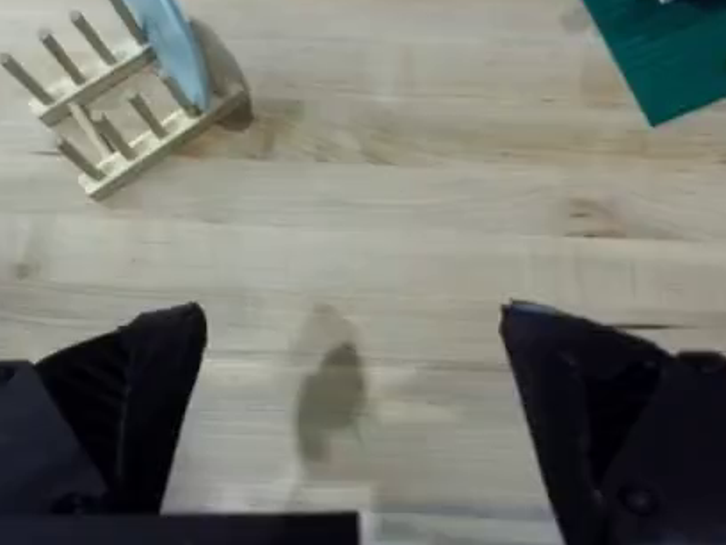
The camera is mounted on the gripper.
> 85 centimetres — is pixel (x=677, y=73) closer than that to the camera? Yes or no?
Yes
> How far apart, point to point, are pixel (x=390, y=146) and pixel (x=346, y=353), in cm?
14.4
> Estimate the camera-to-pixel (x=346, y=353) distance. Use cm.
41.9
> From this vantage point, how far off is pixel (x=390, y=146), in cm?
44.7
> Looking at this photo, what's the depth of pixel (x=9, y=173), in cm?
44.8
